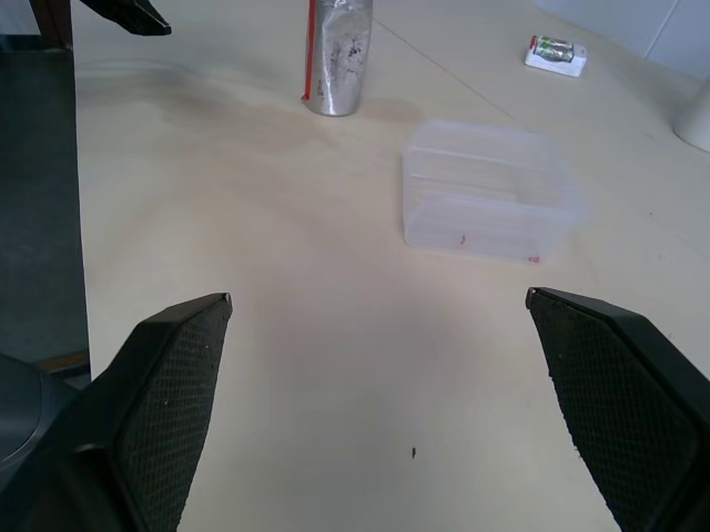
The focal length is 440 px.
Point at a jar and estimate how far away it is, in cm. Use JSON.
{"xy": [335, 50], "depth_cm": 34.9}
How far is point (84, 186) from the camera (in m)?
0.293
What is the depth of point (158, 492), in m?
0.064
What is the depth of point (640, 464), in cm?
6.5
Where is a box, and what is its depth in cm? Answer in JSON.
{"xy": [488, 188], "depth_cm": 34.1}
